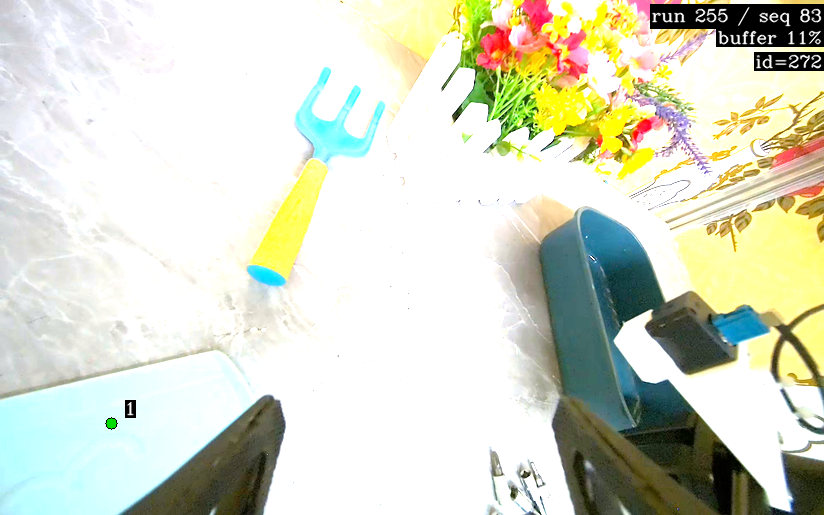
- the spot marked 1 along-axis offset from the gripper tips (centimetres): 2.8
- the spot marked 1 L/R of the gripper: left
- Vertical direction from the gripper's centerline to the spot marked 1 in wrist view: down
